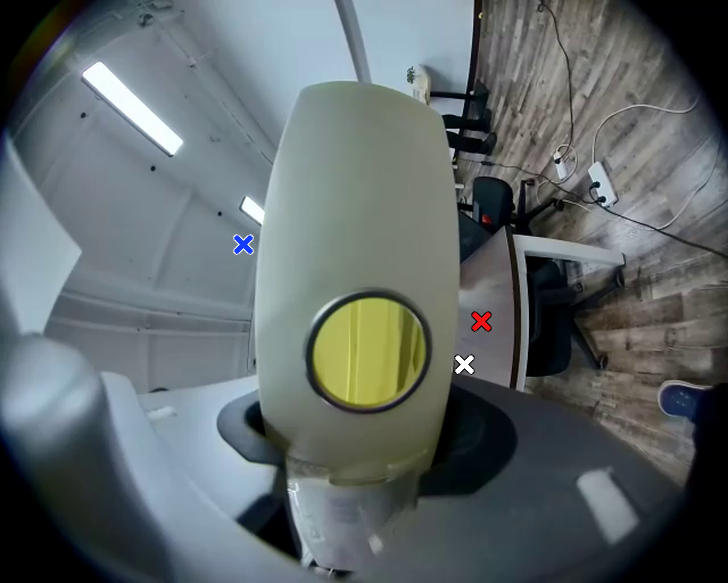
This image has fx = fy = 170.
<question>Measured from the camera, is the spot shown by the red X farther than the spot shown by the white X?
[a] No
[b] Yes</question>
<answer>a</answer>
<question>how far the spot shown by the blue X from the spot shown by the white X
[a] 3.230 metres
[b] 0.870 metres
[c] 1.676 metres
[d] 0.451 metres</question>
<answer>a</answer>
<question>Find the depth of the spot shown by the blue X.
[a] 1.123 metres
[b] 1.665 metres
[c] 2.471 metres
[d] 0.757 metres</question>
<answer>c</answer>
